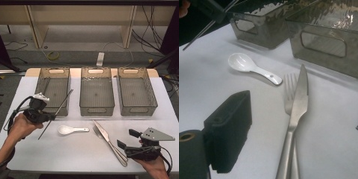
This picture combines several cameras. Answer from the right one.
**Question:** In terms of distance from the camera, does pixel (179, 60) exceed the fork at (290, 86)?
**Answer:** yep

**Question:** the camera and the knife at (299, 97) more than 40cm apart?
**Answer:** nope

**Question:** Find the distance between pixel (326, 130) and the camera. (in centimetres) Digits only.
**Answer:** 18.9

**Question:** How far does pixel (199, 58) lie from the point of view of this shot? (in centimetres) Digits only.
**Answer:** 42.3

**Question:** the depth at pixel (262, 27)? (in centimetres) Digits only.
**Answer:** 34.2

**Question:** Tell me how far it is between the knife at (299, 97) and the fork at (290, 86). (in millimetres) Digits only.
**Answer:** 48

